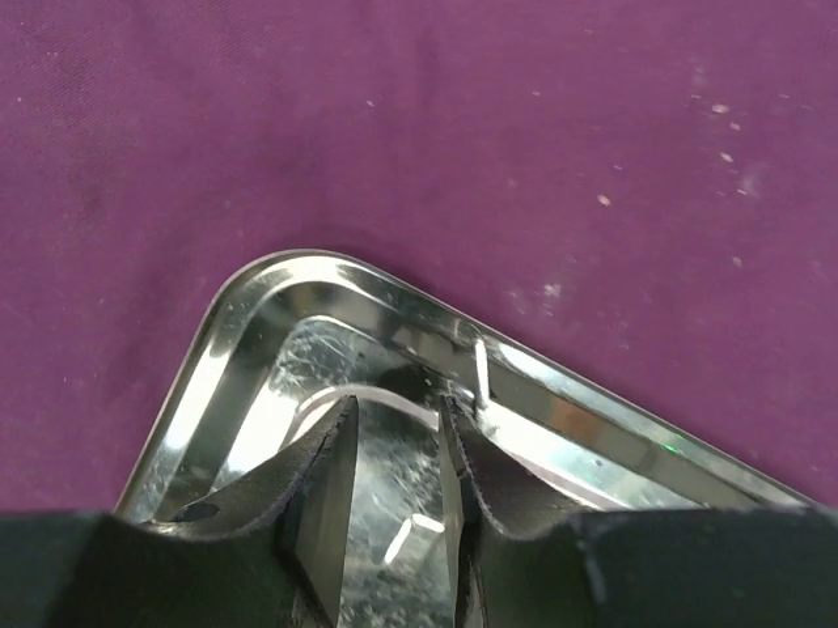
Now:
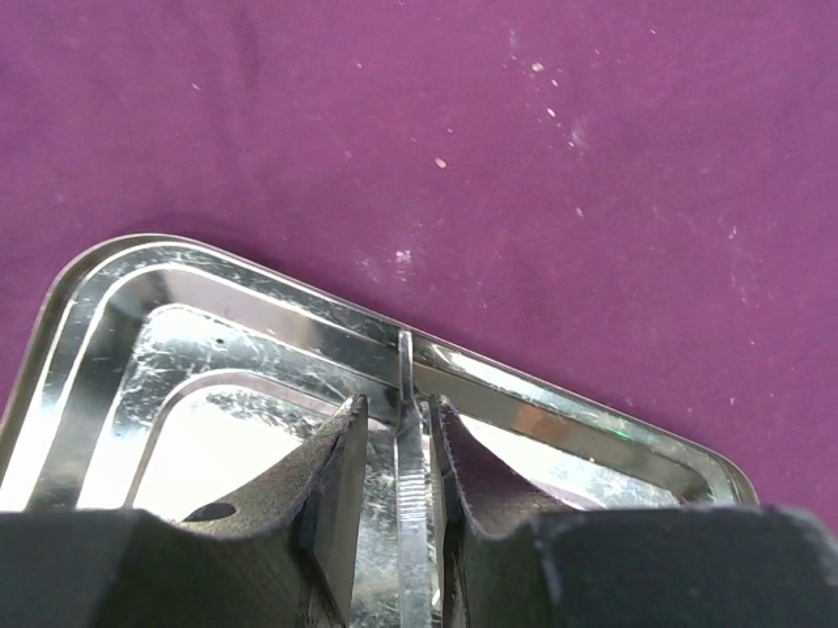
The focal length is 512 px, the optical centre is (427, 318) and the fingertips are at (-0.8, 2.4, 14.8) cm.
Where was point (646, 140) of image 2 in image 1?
[820, 194]
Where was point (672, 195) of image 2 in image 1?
[834, 252]
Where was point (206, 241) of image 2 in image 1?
[359, 257]
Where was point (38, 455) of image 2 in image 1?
[181, 448]
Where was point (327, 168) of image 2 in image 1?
[489, 195]
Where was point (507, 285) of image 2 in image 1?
[651, 329]
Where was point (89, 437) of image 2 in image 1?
[228, 435]
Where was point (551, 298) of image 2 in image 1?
[694, 346]
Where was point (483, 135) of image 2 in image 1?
[652, 175]
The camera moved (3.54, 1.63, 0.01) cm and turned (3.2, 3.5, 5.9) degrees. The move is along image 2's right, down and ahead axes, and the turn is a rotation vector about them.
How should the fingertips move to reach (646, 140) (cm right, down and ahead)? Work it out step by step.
In image 1: (820, 194)
Lens distortion: small
Corrected for the turn = (820, 194) rotated by (-3.2, -3.5, -5.9) degrees = (755, 193)
Parallax in x = 755 - 646 = 109 px
Pixels from centre = 755 - 427 = 328 px
Depth = (focal length · move right - pixels from centre · move ahead) / parallax = (512 · 3.54 - 328 · 0.01) / 109 = (1812.48 - 3.28) / 109 = 1809.2 / 109 = 16.6 cm
Right of the camera = (x - centre x) · depth / focal length = (646 - 427) · 16.6 / 512 = 7.1 cm
Down from the camera = (y - centre y) · depth / focal length = (140 - 318) · 16.6 / 512 = -5.8 cm
From the fingertips = (right, down, depth) - fingertips = (7.1, -5.8, 16.6) - (-0.8, 2.4, 14.8) = (7.9, -8.2, 1.8) cm
Between the fingers? no
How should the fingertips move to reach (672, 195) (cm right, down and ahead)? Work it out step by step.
In image 1: (834, 252)
Lens distortion: small
Corrected for the turn = (834, 252) rotated by (-3.2, -3.5, -5.9) degrees = (776, 245)
Parallax in x = 776 - 672 = 104 px
Pixels from centre = 776 - 427 = 349 px
Depth = (focal length · move right - pixels from centre · move ahead) / parallax = (512 · 3.54 - 349 · 0.01) / 104 = (1812.48 - 3.49) / 104 = 1808.99 / 104 = 17.4 cm
Right of the camera = (x - centre x) · depth / focal length = (672 - 427) · 17.4 / 512 = 8.3 cm
Down from the camera = (y - centre y) · depth / focal length = (195 - 318) · 17.4 / 512 = -4.2 cm
From the fingertips = (right, down, depth) - fingertips = (8.3, -4.2, 17.4) - (-0.8, 2.4, 14.8) = (9.1, -6.6, 2.6) cm
Between the fingers? no
